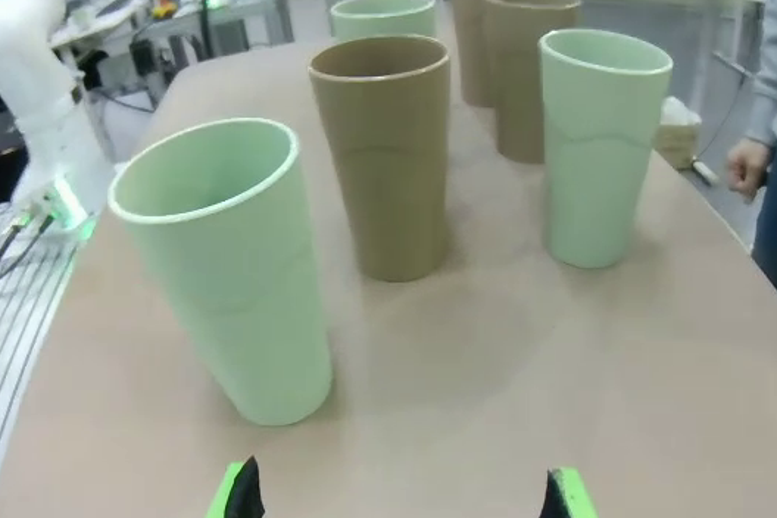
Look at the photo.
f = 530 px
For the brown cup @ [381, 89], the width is 7.2cm.
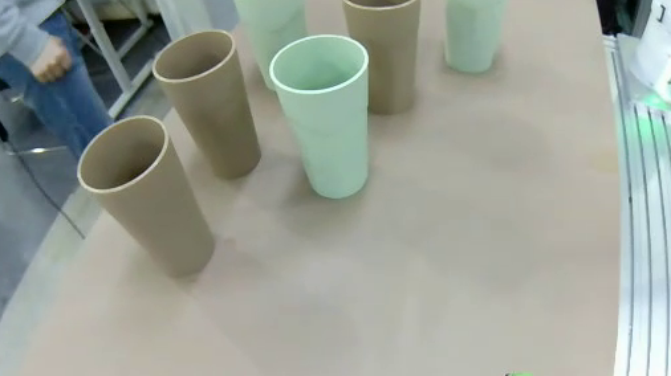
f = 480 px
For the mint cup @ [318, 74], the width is 7.3cm.
